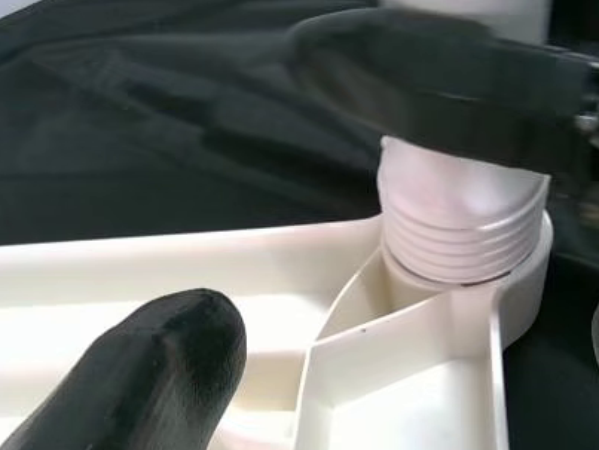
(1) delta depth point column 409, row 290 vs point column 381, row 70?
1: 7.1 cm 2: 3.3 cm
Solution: 1
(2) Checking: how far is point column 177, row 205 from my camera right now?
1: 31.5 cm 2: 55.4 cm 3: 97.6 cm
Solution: 1
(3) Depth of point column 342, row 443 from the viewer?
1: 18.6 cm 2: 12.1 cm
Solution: 1
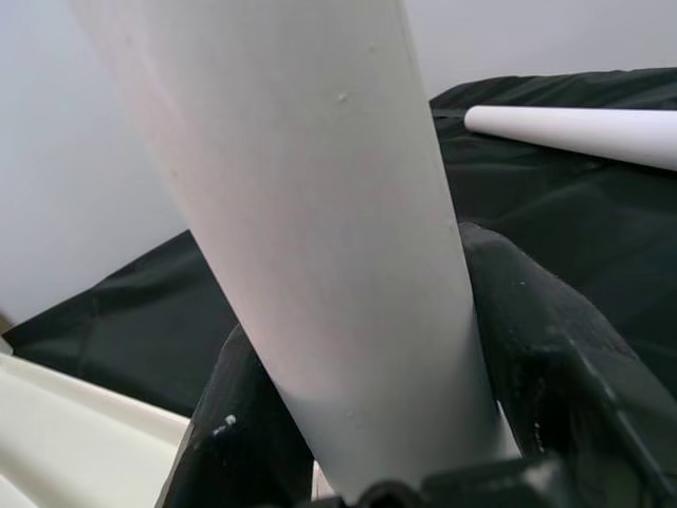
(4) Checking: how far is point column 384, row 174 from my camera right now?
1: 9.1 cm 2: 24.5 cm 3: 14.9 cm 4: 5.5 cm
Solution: 4
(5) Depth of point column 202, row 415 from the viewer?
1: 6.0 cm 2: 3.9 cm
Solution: 1
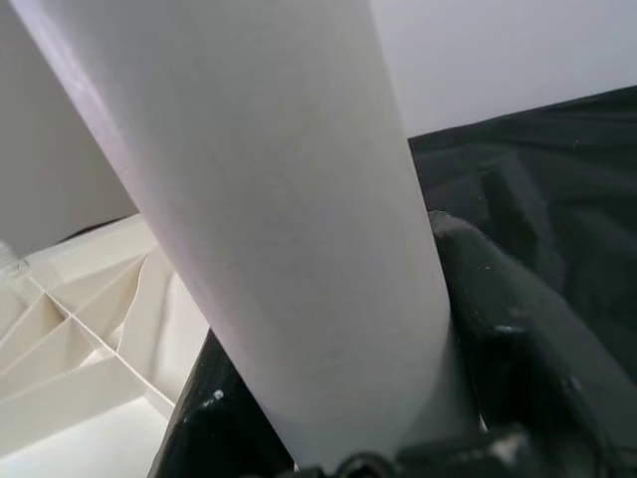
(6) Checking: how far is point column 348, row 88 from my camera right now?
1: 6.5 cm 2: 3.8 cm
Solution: 1
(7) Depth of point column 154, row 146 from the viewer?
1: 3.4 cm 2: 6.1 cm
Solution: 2
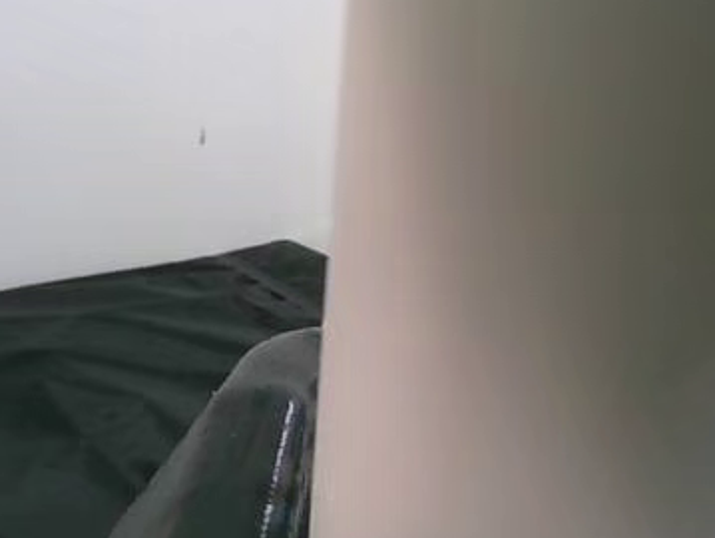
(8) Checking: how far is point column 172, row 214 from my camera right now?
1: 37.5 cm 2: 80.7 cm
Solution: 2
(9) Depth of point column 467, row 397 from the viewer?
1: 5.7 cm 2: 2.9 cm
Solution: 1
